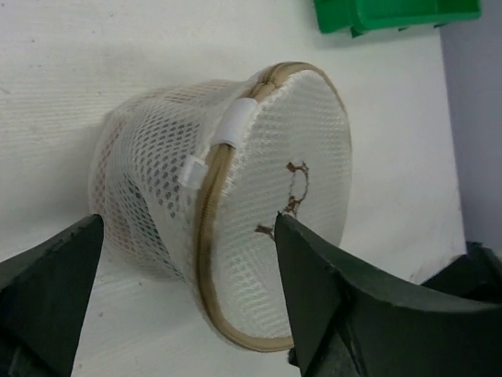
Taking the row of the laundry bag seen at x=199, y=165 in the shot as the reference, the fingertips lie below it.
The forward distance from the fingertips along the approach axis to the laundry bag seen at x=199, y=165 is 21 millimeters.
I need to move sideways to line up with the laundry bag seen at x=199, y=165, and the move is 2 millimeters right.
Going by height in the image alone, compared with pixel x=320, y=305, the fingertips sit higher.
